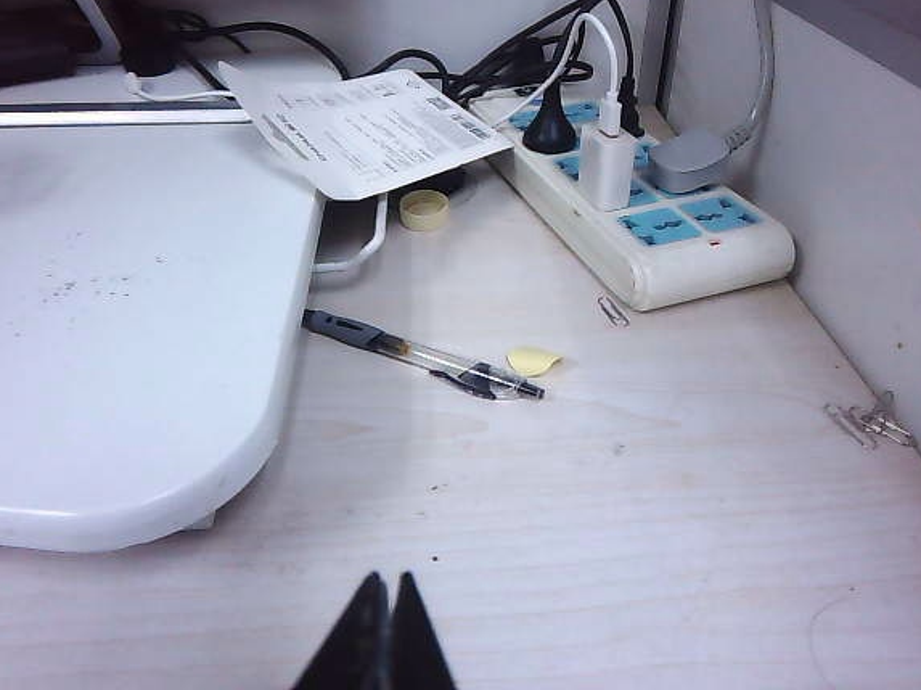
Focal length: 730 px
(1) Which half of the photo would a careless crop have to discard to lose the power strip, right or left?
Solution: right
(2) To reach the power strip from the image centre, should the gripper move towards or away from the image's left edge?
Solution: away from
